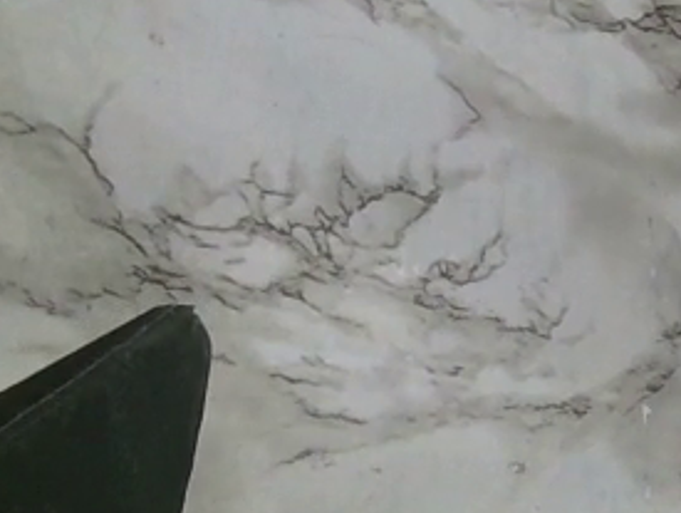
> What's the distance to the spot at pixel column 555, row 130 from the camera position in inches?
11.8 inches.
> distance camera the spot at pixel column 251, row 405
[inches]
10.1 inches.
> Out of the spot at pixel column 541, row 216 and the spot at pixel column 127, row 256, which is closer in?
The spot at pixel column 127, row 256.
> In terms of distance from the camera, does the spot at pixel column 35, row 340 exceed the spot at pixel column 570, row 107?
No.
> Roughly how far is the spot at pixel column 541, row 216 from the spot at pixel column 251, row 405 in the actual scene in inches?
4.1 inches.
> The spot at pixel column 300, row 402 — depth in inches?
10.3 inches.
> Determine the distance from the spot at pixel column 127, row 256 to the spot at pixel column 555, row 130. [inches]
5.3 inches.
